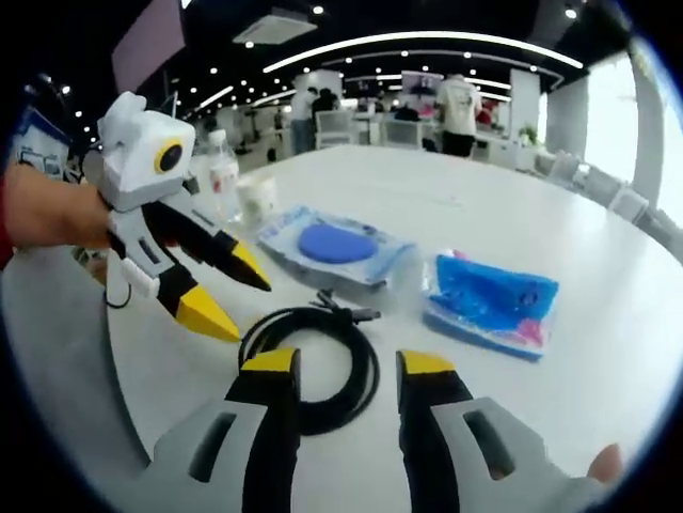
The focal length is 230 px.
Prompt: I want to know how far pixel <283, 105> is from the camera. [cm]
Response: approximately 444 cm

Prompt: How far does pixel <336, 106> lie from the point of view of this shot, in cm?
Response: approximately 259 cm

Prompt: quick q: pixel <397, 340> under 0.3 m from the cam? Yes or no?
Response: yes

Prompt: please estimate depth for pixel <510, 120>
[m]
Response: approximately 3.37 m

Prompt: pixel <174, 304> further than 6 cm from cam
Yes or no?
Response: yes

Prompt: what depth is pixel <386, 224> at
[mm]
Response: approximately 344 mm

